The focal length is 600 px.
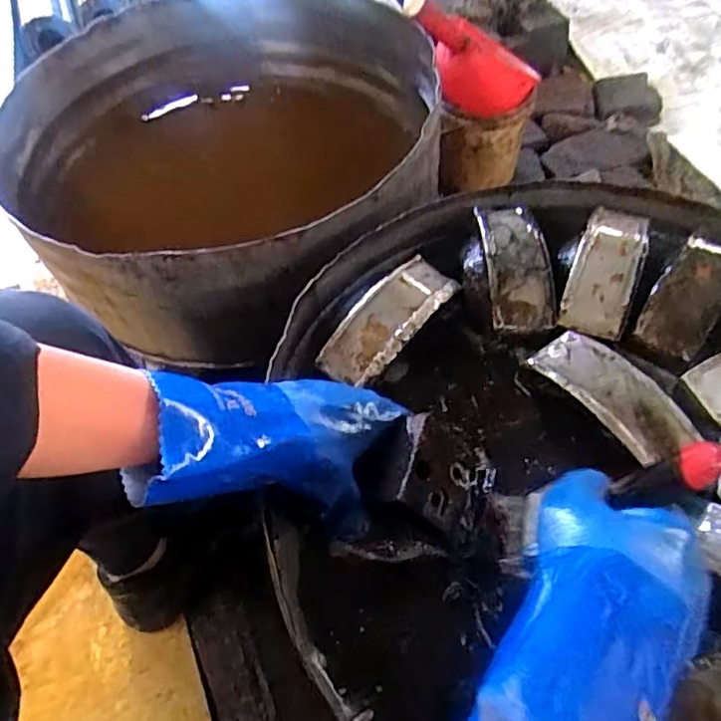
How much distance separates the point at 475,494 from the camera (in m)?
0.477

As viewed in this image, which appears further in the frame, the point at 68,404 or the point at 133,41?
the point at 133,41

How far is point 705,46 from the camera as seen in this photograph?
1312 mm

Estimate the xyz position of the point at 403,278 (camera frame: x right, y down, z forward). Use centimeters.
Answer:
(4.1, -7.7, 56.3)

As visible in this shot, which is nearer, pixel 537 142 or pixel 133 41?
pixel 133 41

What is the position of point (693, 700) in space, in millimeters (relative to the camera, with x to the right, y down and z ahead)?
(206, 210, 370)

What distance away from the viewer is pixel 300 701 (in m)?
0.706

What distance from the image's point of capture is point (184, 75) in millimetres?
927

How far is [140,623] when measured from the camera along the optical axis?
0.730 m

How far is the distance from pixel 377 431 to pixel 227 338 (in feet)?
0.966

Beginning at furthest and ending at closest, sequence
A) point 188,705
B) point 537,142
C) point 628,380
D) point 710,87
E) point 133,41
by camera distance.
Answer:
point 710,87 > point 537,142 > point 133,41 > point 188,705 > point 628,380

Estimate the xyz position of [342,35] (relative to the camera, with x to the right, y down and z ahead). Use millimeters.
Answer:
(-27, -485, 893)

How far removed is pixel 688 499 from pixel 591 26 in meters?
1.279

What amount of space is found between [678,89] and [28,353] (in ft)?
4.512

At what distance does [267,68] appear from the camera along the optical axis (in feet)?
3.093

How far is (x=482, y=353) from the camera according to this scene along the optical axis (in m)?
0.576

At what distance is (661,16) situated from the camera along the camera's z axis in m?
1.380

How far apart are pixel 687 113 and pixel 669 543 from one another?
119.9cm

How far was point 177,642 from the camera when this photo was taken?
0.738m

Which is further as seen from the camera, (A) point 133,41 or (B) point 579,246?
(A) point 133,41

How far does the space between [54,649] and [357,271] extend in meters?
0.608

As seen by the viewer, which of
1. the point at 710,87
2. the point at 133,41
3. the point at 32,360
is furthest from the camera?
the point at 710,87

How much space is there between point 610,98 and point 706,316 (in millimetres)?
832
